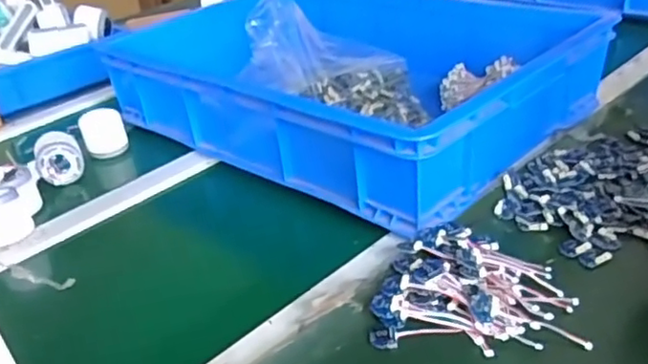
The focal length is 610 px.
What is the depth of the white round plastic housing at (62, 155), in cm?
81.9
